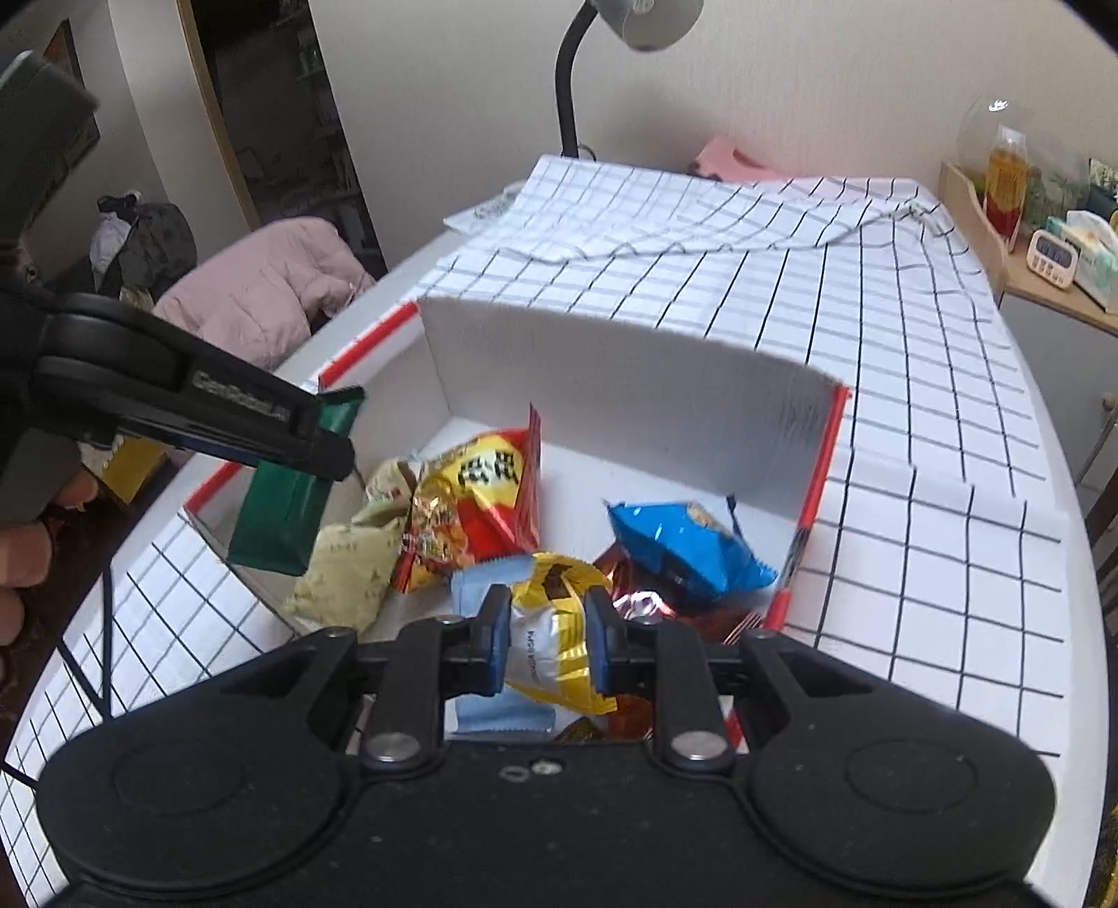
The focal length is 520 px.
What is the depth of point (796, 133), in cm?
67.1
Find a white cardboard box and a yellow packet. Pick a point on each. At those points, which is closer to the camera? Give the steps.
White cardboard box: at (646, 414), depth ~ 30.6 cm
Yellow packet: at (549, 663), depth ~ 13.6 cm
Comparison: 13.6 < 30.6
Closer: yellow packet
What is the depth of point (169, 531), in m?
0.379
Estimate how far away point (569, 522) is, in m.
0.324
